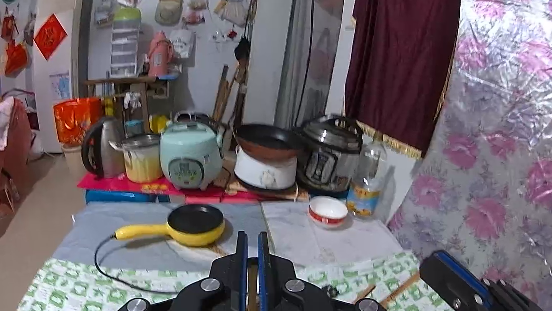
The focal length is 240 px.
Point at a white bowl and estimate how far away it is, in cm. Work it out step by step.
Location: (328, 212)
Edges: (308, 205), (347, 216)
Size in the image = sqrt((347 - 308)^2 + (216 - 205)^2) = 41 px
Real size ≈ 12.1 cm
Depth = focal length * real size / size in the image = 240 * 12.1 / 41 = 70.8 cm
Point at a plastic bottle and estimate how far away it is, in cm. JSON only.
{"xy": [367, 179], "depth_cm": 70.0}
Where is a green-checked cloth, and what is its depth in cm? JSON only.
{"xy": [78, 302], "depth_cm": 32.4}
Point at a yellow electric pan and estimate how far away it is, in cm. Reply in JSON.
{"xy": [196, 225], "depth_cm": 57.3}
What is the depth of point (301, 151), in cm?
78.6
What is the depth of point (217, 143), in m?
0.763
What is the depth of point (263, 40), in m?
1.828
